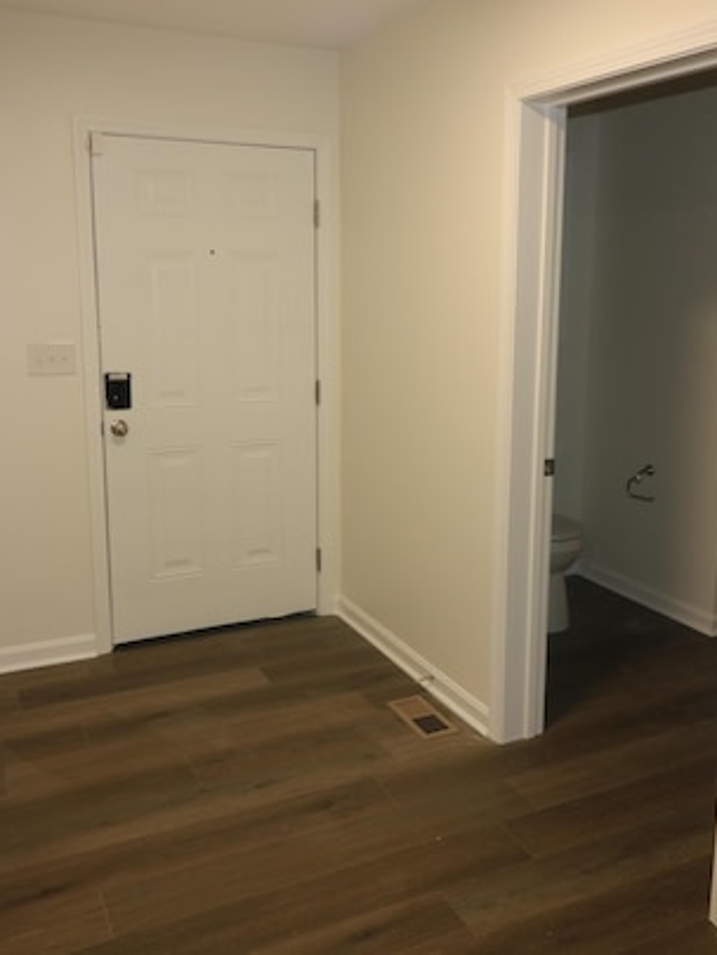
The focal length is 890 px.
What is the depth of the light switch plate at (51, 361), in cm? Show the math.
Edges: (26, 359), (77, 359)
Physical size ≈ 18.3 cm
Size in the image = 77 − 26 = 51 px
Distance = focal length × physical size ÷ size in the image = 890 × 18.3 ÷ 51 = 319.4 cm
